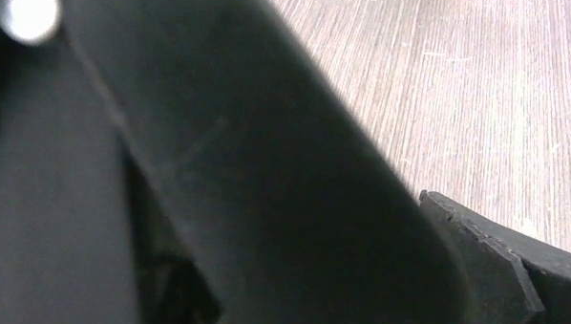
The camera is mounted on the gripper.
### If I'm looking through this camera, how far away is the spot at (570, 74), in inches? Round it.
12 inches

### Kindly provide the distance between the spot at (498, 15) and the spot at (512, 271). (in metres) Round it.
0.33 metres

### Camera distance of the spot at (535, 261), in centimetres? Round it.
8 centimetres

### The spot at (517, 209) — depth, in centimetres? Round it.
24 centimetres

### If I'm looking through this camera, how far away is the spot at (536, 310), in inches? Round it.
3 inches

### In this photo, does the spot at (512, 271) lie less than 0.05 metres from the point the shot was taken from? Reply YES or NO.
NO

